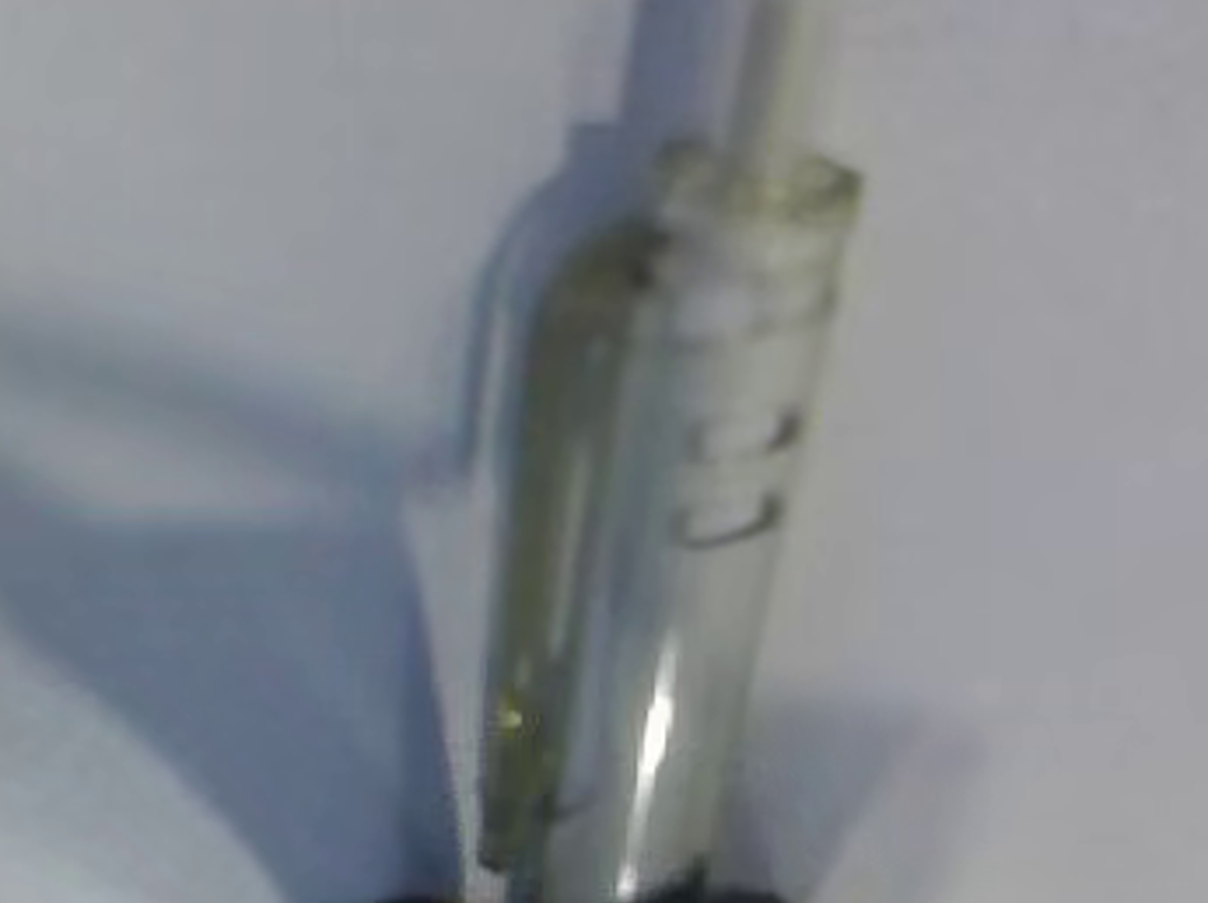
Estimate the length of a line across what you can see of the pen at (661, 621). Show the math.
Actual size ≈ 1.5 cm
Endpoints: (497, 585), (757, 643)
Apparent size = √((757 − 497)² + (643 − 585)²) = 266 px
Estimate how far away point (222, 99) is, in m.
0.088
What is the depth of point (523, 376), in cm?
9.5
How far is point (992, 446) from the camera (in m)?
0.100
